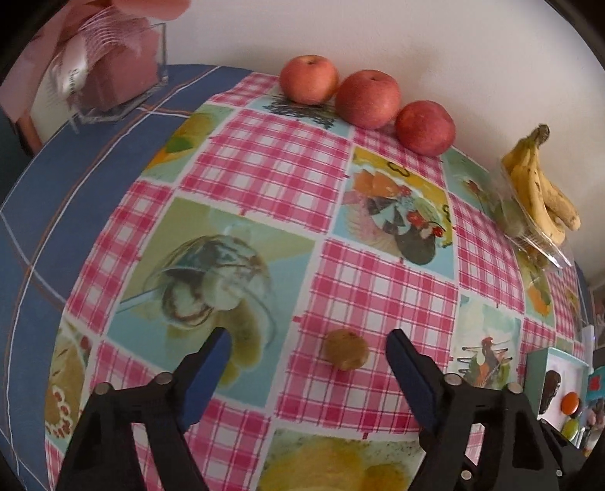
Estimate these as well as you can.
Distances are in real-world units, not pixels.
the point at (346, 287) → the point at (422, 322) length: 2.6 in
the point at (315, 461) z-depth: 3.9 in
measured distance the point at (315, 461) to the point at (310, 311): 3.9 in
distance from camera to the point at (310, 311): 5.7 in
